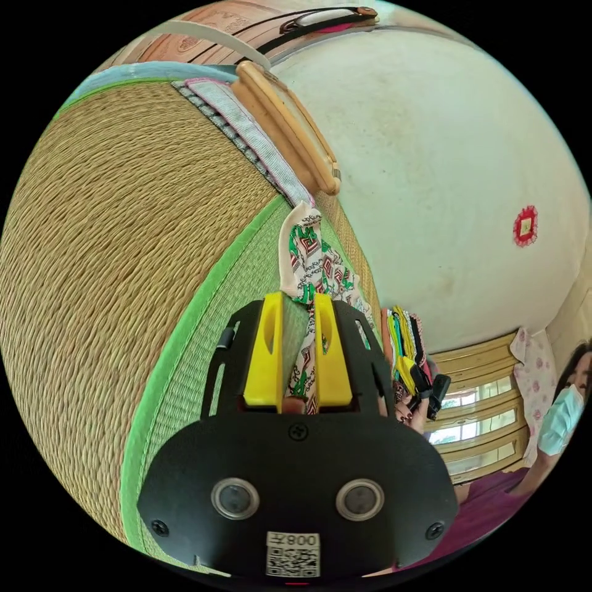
Out of the spot at (x=153, y=319) and the spot at (x=305, y=283), which is closer in?
spot at (x=153, y=319)
distance from the spot at (x=181, y=317) to the spot at (x=305, y=283) in cm? Roughly is fine. Just the number.
20
Say which is nearer to the lens: the spot at (x=379, y=207) or the spot at (x=209, y=169).
spot at (x=209, y=169)
Find which of the spot at (x=371, y=244) and the spot at (x=292, y=253) lies farther from the camera.
spot at (x=371, y=244)
Would you say the spot at (x=181, y=317) sits under 30 cm away from the camera?
yes
What's the spatial distance between the spot at (x=292, y=253) and the spot at (x=371, y=244) in cm? Roughly is fine. Just the number.
82
Next, the distance between the spot at (x=153, y=319) and the spot at (x=379, y=207). (in cm) Roughly is fine. Just the number.
98
